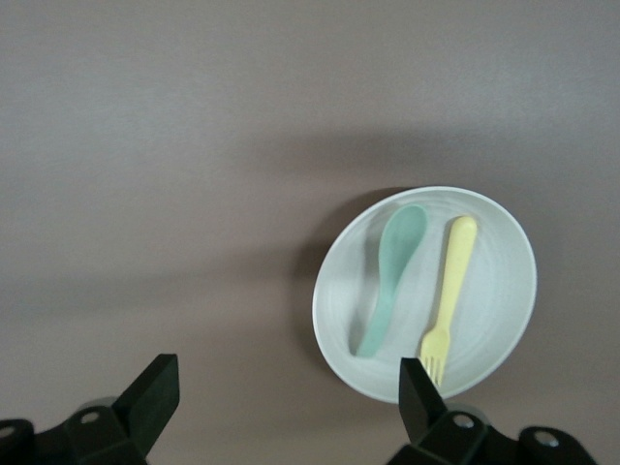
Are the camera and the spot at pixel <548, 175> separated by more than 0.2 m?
yep

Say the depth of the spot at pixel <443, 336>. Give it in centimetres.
~34.8 cm

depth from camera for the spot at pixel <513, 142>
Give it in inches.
~12.5 in

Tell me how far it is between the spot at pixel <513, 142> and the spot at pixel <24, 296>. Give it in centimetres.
~42.3 cm

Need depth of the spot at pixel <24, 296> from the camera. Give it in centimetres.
~29.9 cm

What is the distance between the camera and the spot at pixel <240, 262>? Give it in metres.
~0.314 m

